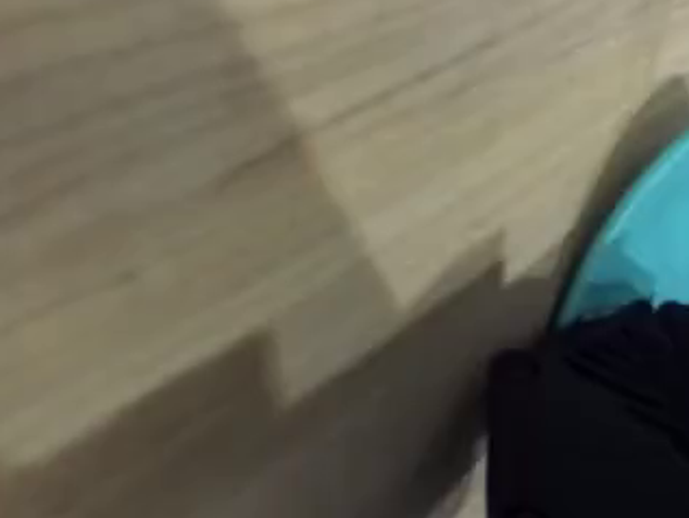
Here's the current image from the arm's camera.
[request] Find the distance between the point at column 472, row 88 and the camera.
(a) 24.7 centimeters
(b) 12.1 centimeters
[reply] (b) 12.1 centimeters
[request] Between the point at column 77, row 72 and the point at column 157, row 508, which is further from where the shot was taken?
(a) the point at column 157, row 508
(b) the point at column 77, row 72
[reply] (a) the point at column 157, row 508
[request] Which is the more faraway one, the point at column 496, row 112 or the point at column 35, row 33?
(a) the point at column 496, row 112
(b) the point at column 35, row 33
[reply] (a) the point at column 496, row 112
[request] Please report the distance between the lens and the point at column 38, row 16.
(a) 6.8 centimeters
(b) 11.1 centimeters
[reply] (a) 6.8 centimeters
[request] What distance separates the point at column 657, row 277 from the camera?
(a) 19.7 centimeters
(b) 13.8 centimeters
[reply] (a) 19.7 centimeters
[request] The point at column 35, row 33 is how far from the point at column 157, row 508?
(a) 5.7 centimeters
(b) 3.1 centimeters
[reply] (a) 5.7 centimeters
[request] How much is the distance from the point at column 472, row 88 to the point at column 657, row 277?
(a) 18.1 centimeters
(b) 10.3 centimeters
[reply] (b) 10.3 centimeters
[request] How far would I have to move to get from the point at column 38, row 16 to the point at column 496, row 112 in a straight line?
(a) 7.8 centimeters
(b) 15.9 centimeters
[reply] (a) 7.8 centimeters
